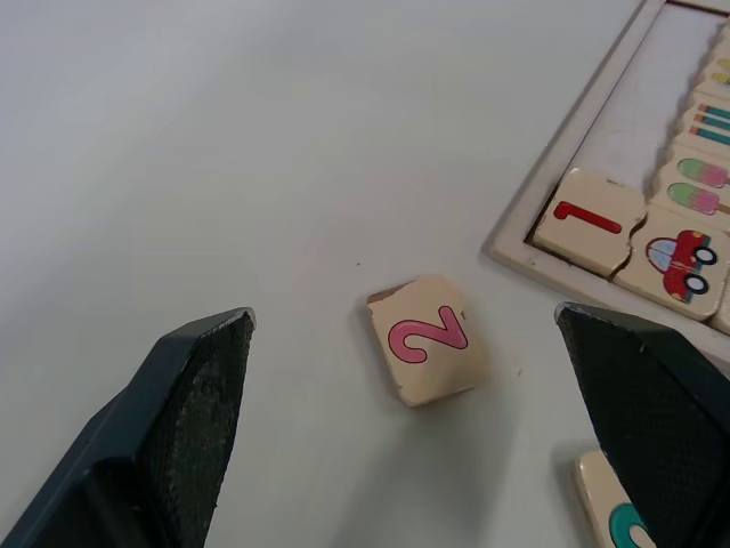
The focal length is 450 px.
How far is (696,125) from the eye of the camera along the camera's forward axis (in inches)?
6.71

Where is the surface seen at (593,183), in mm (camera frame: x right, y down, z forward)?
(78, -31, 154)

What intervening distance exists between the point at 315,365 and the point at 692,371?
0.087 metres

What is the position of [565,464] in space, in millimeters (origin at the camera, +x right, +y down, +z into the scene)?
(49, 46, 109)

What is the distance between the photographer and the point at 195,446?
0.230 ft

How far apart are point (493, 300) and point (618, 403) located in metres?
0.058

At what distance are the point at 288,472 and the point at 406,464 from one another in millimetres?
29

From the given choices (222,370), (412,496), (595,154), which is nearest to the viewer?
(222,370)

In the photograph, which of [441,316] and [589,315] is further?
[441,316]

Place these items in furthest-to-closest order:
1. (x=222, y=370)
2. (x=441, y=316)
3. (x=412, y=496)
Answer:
1. (x=441, y=316)
2. (x=412, y=496)
3. (x=222, y=370)

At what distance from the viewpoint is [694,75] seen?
19.1 centimetres

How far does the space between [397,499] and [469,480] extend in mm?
18

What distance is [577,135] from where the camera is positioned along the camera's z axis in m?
0.173

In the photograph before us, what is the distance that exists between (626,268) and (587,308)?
55 millimetres

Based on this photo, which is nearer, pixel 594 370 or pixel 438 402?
pixel 594 370

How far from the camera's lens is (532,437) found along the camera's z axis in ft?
0.369

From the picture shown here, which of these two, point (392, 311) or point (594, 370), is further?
point (392, 311)

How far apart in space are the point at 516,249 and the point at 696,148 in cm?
8.5

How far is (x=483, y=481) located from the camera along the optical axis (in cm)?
10.8

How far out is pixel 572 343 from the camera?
0.312ft

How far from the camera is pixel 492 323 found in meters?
0.131

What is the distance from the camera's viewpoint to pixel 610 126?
17.5 cm

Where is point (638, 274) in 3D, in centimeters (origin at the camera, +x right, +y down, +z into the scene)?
(8.2, 0.0, 13.5)
